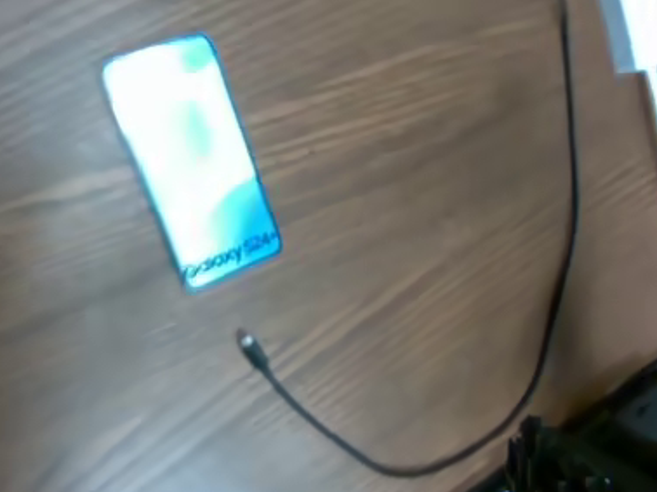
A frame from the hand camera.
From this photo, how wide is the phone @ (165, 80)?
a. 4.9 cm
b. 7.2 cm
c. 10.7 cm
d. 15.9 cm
b.
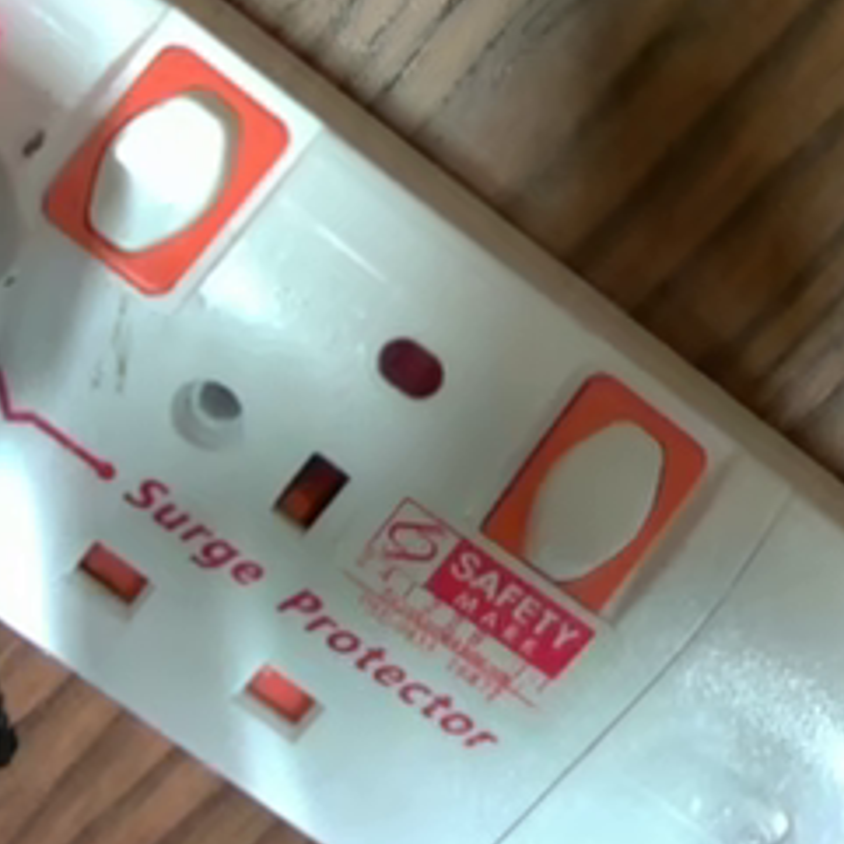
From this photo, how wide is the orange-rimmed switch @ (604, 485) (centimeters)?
1.6 cm
